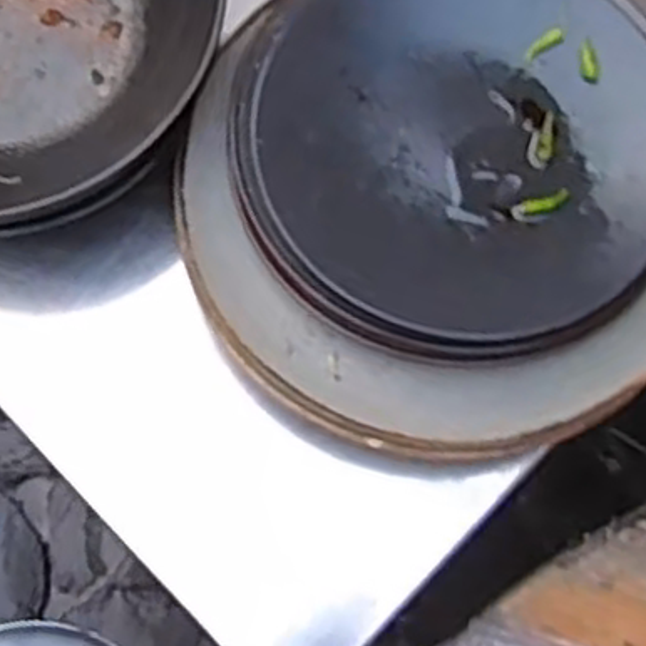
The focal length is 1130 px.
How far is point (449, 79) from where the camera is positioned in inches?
22.23

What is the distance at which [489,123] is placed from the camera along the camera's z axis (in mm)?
560

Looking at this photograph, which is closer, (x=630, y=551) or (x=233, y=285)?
(x=233, y=285)

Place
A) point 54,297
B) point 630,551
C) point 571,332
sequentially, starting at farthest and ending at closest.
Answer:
1. point 630,551
2. point 54,297
3. point 571,332

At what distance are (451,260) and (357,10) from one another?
136 millimetres

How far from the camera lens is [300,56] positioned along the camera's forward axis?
0.554m

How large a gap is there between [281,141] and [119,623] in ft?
3.009

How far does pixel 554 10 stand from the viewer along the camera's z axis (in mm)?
567

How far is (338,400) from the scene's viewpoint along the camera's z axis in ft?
1.773

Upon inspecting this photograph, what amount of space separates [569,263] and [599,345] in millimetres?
42

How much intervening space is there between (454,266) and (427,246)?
0.052ft

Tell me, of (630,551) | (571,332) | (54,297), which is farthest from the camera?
(630,551)

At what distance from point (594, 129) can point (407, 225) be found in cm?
10.4

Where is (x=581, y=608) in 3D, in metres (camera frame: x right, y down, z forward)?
(0.146, 0.161, 0.669)

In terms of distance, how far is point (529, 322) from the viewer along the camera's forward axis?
1.744 ft

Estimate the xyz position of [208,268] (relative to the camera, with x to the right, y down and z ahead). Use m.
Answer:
(-0.056, -0.027, 0.551)

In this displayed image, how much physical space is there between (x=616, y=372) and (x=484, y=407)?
63 millimetres

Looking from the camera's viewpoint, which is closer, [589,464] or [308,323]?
[308,323]

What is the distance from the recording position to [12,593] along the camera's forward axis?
1.348m

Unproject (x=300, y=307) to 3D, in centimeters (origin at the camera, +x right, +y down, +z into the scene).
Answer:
(-1.1, -0.8, 55.7)

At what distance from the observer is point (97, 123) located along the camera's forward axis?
0.547 m

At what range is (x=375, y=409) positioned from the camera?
540 mm

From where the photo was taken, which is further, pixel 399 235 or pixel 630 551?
pixel 630 551
